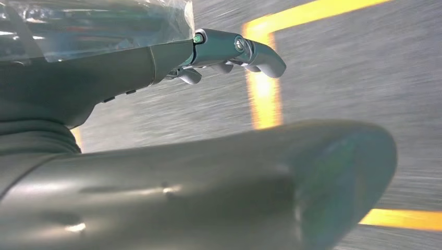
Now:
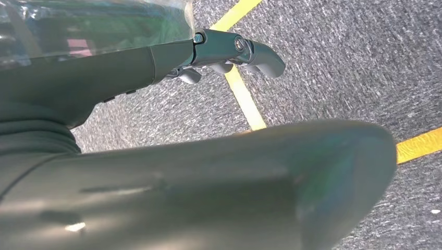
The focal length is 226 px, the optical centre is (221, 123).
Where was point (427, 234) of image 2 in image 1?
out of view
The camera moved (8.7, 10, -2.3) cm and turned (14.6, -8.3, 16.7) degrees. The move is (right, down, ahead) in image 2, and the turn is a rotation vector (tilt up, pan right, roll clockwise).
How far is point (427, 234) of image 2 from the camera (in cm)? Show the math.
In image 1: out of view, so can't triangulate
Estimated depth ≈ 36.7 cm
